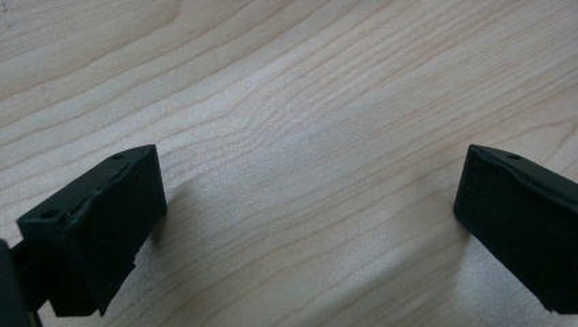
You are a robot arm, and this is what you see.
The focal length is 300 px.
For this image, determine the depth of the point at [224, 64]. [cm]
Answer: 12
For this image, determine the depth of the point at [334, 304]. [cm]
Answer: 9
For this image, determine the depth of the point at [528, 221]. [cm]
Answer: 6
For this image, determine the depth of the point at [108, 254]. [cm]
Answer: 6
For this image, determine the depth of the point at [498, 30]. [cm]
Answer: 13
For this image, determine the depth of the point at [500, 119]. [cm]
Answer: 11
